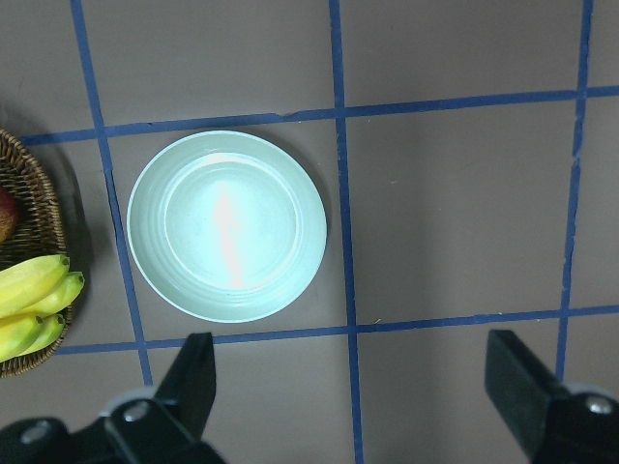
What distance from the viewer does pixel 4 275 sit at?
389 millimetres

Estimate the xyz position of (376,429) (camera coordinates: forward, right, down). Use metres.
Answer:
(0.545, 0.072, 0.240)

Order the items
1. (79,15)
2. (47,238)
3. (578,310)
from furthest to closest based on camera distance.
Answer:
(578,310)
(47,238)
(79,15)

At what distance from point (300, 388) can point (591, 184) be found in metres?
0.388

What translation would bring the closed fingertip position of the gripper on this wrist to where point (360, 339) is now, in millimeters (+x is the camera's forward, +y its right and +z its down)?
(353, 37, 85)

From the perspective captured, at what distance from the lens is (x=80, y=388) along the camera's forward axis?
52.4cm

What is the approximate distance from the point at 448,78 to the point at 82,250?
41.4cm

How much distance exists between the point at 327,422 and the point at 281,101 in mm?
373

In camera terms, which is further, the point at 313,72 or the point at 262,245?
the point at 262,245

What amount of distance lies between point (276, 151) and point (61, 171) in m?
0.222

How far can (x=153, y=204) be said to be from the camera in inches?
17.84

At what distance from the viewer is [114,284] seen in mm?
490

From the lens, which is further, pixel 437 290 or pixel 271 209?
pixel 437 290

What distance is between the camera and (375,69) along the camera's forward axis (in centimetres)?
43.6

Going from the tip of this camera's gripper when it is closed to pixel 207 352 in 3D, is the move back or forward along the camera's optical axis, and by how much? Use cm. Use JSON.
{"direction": "back", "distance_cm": 2.4}

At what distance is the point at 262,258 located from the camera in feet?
1.564

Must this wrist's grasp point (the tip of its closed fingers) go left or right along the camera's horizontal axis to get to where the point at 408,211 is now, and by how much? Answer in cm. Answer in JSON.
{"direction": "right", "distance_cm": 8.4}

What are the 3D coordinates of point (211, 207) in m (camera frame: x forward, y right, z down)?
(0.462, -0.108, -0.024)

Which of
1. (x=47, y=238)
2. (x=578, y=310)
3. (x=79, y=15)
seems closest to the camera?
(x=79, y=15)

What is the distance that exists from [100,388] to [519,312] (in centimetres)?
48.8

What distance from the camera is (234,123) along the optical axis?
447mm

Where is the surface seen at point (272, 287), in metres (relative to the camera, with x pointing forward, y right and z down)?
(0.479, -0.048, 0.060)

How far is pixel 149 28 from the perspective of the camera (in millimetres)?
424

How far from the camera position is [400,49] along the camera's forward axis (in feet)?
1.417

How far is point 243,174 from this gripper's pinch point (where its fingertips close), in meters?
0.321

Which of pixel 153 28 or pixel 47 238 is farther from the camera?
pixel 47 238

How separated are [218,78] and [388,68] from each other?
0.164 m
